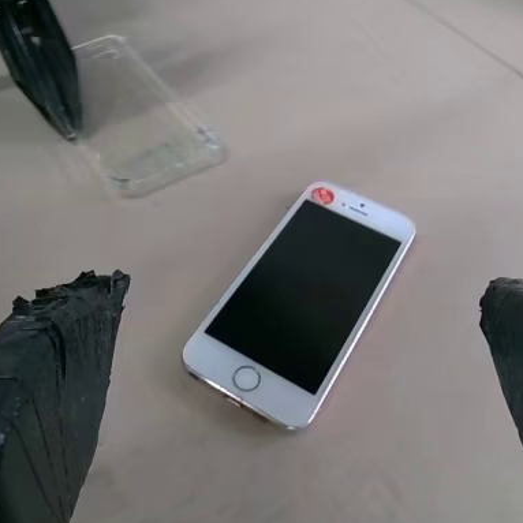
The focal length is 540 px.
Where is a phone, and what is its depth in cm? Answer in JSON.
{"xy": [301, 307], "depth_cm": 22.2}
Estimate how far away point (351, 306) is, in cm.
22.3
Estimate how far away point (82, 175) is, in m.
0.271
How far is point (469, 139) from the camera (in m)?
0.296
